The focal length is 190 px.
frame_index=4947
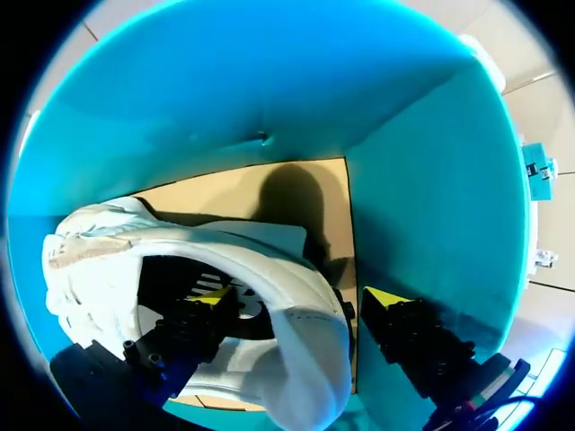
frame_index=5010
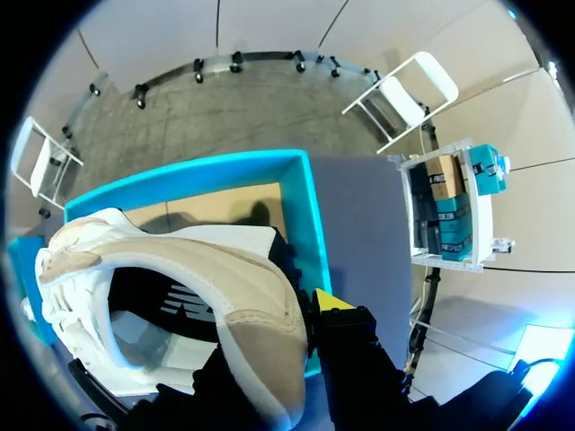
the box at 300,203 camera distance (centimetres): 23.9
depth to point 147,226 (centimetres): 25.9
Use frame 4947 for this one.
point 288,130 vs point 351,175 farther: point 351,175
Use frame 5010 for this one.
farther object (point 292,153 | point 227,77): point 227,77
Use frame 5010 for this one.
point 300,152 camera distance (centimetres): 20.7
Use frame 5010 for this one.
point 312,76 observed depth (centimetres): 126.3
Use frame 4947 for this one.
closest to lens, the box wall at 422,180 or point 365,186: box wall at 422,180
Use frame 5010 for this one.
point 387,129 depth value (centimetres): 145.8
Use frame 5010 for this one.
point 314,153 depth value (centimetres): 122.9
